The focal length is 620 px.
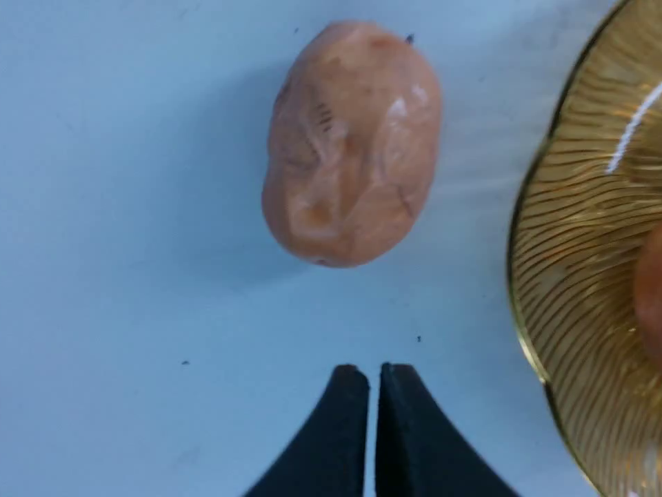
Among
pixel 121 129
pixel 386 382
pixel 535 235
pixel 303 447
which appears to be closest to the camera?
pixel 303 447

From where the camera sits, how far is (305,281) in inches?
11.21

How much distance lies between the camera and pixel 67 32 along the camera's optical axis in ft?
0.971

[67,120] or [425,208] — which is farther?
[67,120]

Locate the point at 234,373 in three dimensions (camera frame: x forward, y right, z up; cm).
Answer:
(30.0, -4.6, -6.0)

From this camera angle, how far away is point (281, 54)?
273 millimetres

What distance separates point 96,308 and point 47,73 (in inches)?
4.49

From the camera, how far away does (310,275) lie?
0.284 m

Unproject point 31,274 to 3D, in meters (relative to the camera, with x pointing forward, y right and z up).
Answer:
(0.319, -0.149, -0.013)

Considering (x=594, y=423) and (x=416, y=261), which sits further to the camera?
(x=416, y=261)

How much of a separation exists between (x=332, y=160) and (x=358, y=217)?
2.2 centimetres

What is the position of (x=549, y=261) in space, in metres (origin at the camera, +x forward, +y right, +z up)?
(0.224, 0.080, -0.005)

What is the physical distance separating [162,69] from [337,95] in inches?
4.34

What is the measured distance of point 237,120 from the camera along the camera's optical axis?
11.10 inches

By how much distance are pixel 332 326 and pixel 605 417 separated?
0.391 ft

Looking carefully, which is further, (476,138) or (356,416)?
(476,138)

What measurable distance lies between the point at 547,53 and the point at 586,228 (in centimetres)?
7.4

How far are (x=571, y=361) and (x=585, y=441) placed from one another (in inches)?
1.19

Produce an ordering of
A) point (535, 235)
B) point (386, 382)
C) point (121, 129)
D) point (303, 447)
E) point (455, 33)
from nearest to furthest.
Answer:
point (303, 447)
point (386, 382)
point (535, 235)
point (455, 33)
point (121, 129)

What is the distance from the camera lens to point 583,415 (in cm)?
22.5

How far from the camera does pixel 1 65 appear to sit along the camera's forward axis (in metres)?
0.307

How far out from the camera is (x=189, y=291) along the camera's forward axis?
0.982 ft

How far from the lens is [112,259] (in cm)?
30.7
